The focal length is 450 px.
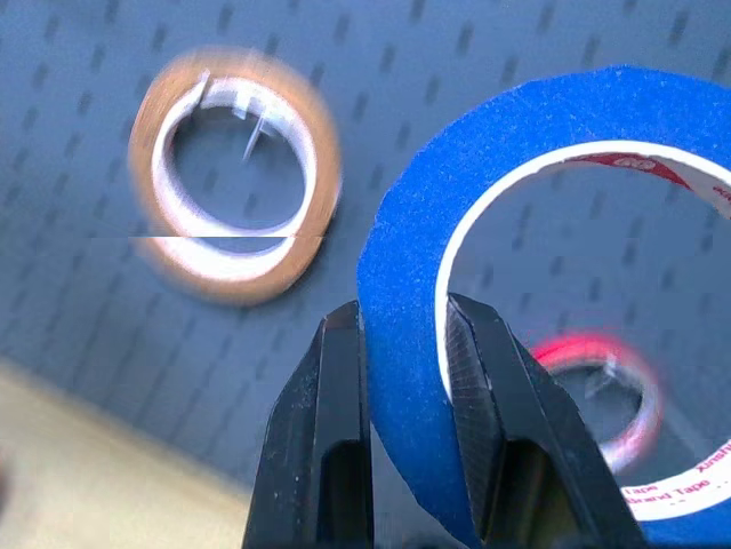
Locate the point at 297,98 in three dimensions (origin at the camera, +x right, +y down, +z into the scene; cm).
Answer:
(-2.7, -7.5, 19.2)

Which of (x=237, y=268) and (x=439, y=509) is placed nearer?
(x=439, y=509)

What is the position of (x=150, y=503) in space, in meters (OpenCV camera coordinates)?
(-0.127, 0.139, 0.271)

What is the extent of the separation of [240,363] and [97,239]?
0.096 m

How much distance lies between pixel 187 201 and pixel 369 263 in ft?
0.485

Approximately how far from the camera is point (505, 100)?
96 millimetres

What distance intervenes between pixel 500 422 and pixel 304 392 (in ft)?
0.096

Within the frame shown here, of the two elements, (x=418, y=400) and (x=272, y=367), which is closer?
(x=418, y=400)

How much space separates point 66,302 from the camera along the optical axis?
0.242m

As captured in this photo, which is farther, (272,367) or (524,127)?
(272,367)

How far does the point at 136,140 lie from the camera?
199mm

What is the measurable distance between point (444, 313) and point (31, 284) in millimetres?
247

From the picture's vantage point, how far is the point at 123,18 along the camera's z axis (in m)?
0.188

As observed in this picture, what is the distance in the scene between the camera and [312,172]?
198 millimetres

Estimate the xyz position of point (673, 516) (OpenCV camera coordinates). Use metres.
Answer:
(0.061, 0.047, 0.087)

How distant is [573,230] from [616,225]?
0.059 ft

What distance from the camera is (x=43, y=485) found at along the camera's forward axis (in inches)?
9.92

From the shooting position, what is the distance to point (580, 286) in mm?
206

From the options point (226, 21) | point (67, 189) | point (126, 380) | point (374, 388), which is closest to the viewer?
point (374, 388)

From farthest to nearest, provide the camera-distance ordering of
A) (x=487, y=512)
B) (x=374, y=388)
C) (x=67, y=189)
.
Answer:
(x=67, y=189) > (x=374, y=388) > (x=487, y=512)

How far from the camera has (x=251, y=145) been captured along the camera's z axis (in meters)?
0.199

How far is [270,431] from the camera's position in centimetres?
6.4

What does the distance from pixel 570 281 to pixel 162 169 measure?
193 mm
